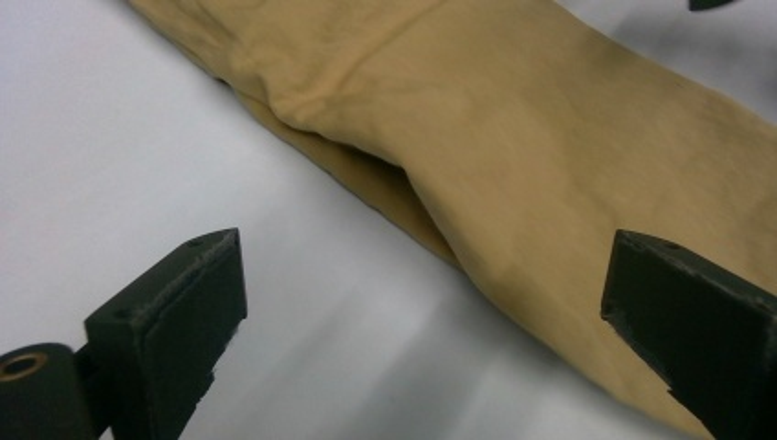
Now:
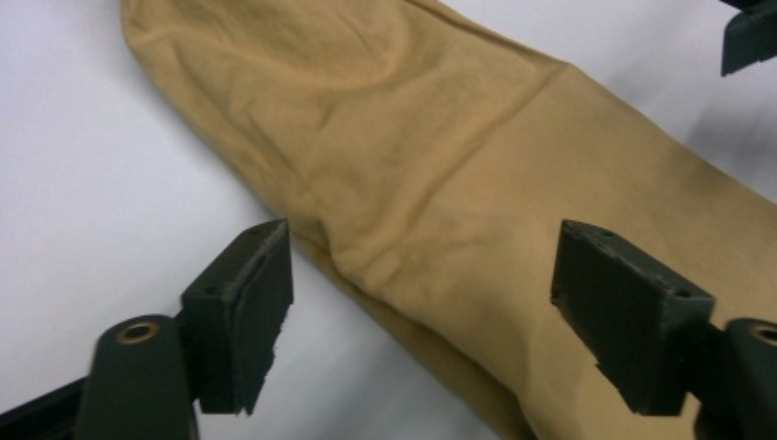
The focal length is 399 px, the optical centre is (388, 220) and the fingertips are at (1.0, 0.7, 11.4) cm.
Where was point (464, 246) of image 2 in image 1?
[387, 101]
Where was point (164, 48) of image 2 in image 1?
out of view
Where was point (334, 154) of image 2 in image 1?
[271, 27]
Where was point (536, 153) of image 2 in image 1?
[458, 36]
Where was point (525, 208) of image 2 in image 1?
[445, 79]
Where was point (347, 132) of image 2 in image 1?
[282, 10]
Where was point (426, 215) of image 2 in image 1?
[353, 78]
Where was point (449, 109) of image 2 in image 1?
[378, 1]
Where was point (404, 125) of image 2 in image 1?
[334, 8]
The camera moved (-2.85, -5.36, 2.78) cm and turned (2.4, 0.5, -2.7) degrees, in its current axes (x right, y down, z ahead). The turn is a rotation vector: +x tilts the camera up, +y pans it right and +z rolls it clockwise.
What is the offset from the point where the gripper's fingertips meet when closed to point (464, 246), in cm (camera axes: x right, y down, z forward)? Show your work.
Match in image 1: (387, 101)
Lens distortion: small
Without the rotation = (387, 101) rotated by (-2.4, -0.5, 2.7) degrees = (389, 119)
Disparity in y = 119 − 246 = -127 px
Pixels from centre = 119 − 220 = -101 px
Depth = (focal length × move down − pixels from centre × move ahead) / disparity = (399 × (-5.36) − (-101) × 2.78) / (-127) = (-2138.64 − (-280.78)) / (-127) = -1857.86 / (-127) = 14.6 cm
Right of the camera = (x − centre x) × depth / focal length = (464 − 388) × 14.6 / 399 = 2.8 cm
Down from the camera = (y − centre y) × depth / focal length = (246 − 220) × 14.6 / 399 = 1.0 cm
Offset = (right, down, depth) − fingertips = (2.8, 1.0, 14.6) − (1.0, 0.7, 11.4) = (1.8, 0.3, 3.2) cm
If I closed now, would that point be between the fingertips? no
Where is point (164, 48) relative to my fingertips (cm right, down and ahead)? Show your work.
Match in image 1: out of view, so can't triangulate
Estimated depth ≈ 16.9 cm
Right of the camera = (x − centre x) × depth / focal length = (164 − 388) × 16.9 / 399 = -9.5 cm
Down from the camera = (y − centre y) × depth / focal length = (48 − 220) × 16.9 / 399 = -7.3 cm
Offset = (right, down, depth) − fingertips = (-9.5, -7.3, 16.9) − (1.0, 0.7, 11.4) = (-10.5, -8.0, 5.5) cm
If I closed now, would that point be between the fingertips? no
